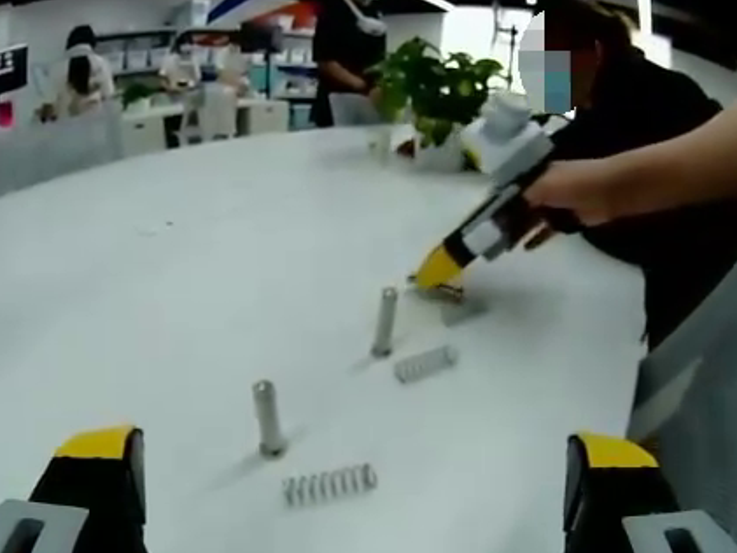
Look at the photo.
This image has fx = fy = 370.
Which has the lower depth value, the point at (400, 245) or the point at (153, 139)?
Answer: The point at (400, 245)
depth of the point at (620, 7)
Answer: 2938 mm
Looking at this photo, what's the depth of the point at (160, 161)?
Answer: 853 mm
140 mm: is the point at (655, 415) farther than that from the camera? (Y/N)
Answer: Y
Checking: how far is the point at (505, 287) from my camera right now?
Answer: 403 mm
